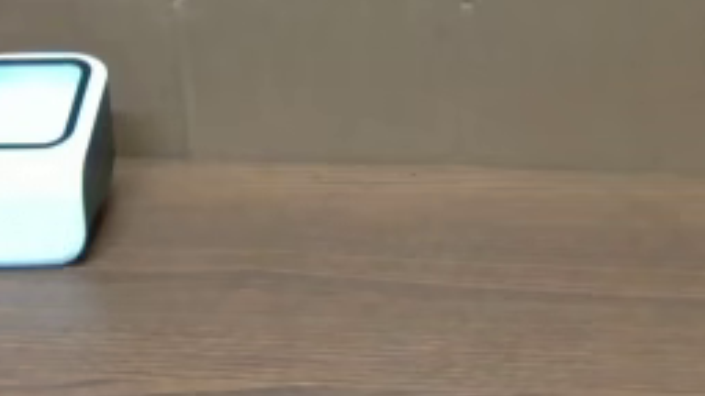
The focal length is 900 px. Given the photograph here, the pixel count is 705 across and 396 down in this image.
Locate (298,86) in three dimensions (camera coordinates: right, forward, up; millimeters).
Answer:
(-36, 629, 78)

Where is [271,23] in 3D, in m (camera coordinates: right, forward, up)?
(-0.054, 0.612, 0.119)

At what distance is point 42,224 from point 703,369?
35.5cm

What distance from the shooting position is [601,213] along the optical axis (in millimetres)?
567

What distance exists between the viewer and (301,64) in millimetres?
622

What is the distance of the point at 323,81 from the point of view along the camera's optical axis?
62.5cm

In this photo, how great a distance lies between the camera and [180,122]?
25.57 inches

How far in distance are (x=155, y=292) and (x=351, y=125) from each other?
0.209 metres

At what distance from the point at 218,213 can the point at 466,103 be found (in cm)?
18.7

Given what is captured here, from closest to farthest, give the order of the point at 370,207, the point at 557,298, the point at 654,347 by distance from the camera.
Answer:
the point at 654,347, the point at 557,298, the point at 370,207

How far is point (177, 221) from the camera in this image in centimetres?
56.7

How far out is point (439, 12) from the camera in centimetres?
59.7

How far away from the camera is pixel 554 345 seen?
17.21 inches

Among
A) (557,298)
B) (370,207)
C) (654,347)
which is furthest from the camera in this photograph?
(370,207)

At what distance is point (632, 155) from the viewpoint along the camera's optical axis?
626 millimetres

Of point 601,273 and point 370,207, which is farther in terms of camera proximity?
point 370,207

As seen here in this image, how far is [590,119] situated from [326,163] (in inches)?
7.48

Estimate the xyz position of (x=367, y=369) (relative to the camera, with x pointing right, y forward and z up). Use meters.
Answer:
(0.008, 0.422, -0.081)

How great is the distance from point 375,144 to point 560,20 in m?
0.155

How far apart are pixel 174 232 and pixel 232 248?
0.043m

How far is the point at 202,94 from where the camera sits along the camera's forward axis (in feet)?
2.098
